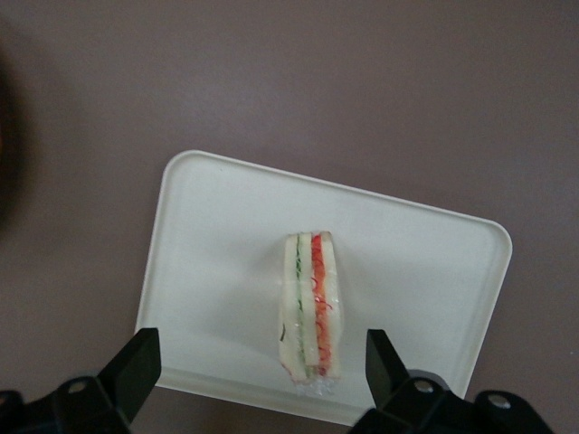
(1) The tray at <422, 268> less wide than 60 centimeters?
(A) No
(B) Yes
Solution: B
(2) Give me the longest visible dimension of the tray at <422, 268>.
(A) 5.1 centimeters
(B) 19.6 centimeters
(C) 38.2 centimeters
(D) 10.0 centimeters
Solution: C
